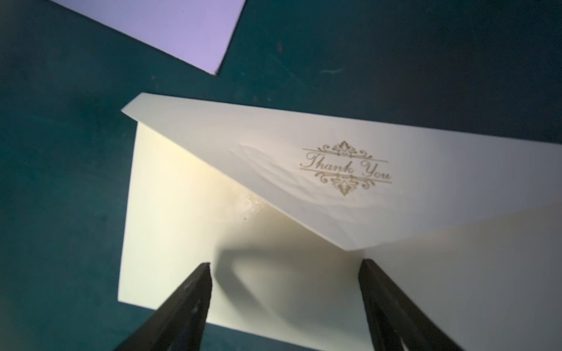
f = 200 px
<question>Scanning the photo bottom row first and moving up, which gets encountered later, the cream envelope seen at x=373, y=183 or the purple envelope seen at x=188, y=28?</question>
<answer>The purple envelope</answer>
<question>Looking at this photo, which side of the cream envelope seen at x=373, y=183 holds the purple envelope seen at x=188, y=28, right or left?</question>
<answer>Left</answer>
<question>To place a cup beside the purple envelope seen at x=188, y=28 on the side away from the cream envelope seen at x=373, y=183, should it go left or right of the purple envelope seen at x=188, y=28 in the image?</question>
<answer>Left</answer>
